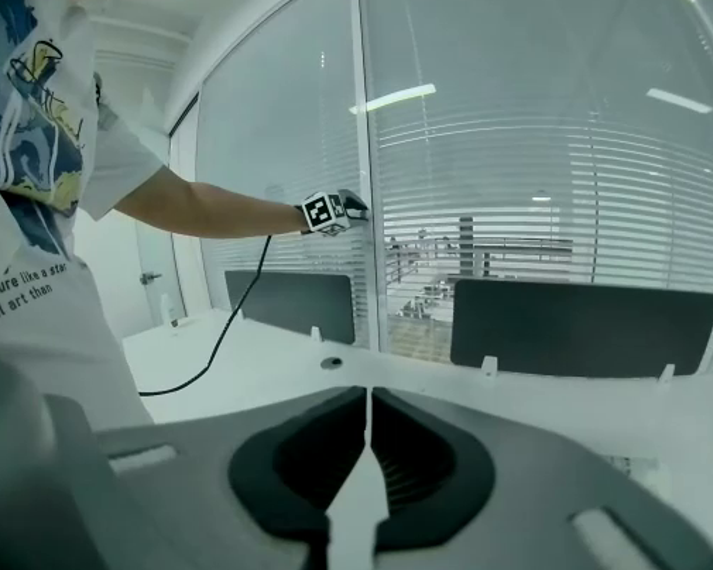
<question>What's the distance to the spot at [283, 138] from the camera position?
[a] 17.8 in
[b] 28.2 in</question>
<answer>[b]</answer>
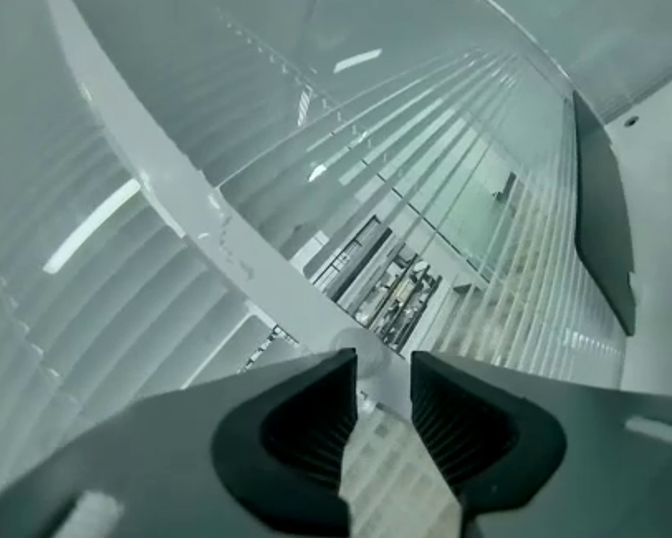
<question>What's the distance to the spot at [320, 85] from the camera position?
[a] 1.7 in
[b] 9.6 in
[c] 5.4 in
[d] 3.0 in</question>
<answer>[b]</answer>
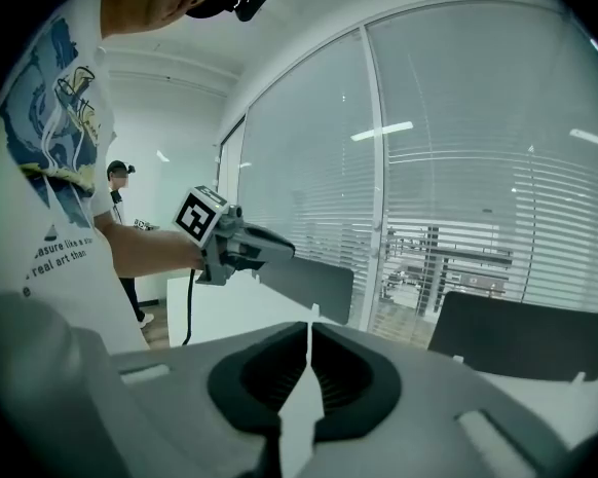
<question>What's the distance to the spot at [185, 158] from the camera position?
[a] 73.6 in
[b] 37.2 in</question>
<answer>[a]</answer>
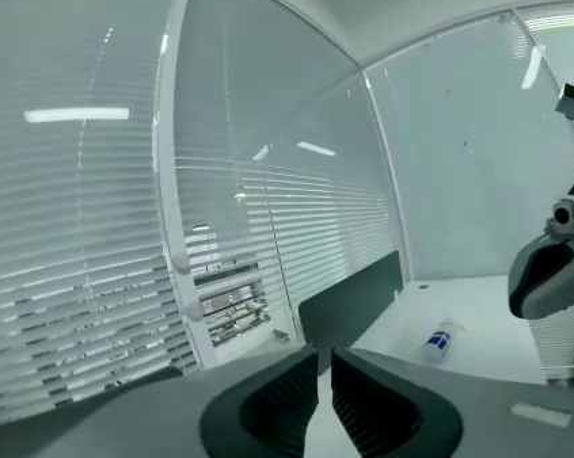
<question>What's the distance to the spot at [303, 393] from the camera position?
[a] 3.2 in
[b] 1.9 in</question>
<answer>[a]</answer>
